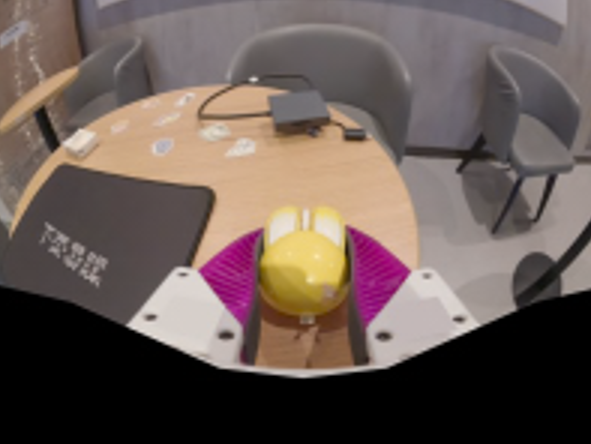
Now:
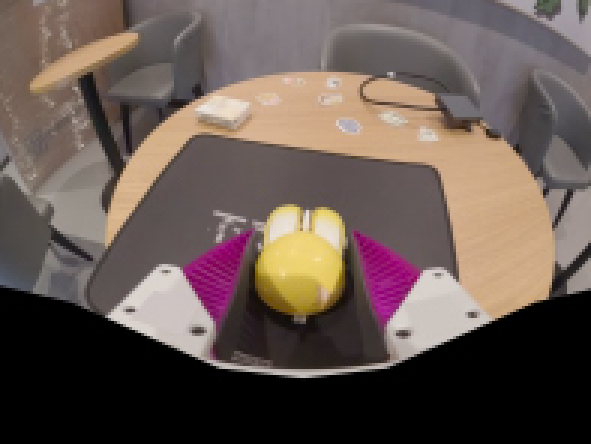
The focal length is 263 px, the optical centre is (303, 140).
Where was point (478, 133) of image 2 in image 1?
[329, 137]
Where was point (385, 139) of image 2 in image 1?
[187, 158]
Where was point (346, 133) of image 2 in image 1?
[155, 155]
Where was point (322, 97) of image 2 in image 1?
[161, 118]
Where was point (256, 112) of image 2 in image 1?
[102, 141]
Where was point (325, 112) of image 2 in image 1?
[152, 134]
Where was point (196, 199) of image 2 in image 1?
[42, 215]
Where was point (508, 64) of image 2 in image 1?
[461, 45]
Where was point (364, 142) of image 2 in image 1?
[164, 163]
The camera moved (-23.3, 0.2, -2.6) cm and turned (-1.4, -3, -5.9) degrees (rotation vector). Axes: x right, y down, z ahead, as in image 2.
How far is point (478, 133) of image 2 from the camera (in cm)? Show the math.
Match in image 1: (329, 137)
Lens distortion: too large to triangulate
Depth: about 36.0 cm
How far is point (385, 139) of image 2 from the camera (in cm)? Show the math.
Match in image 1: (187, 158)
Lens distortion: too large to triangulate
Depth: about 33.2 cm
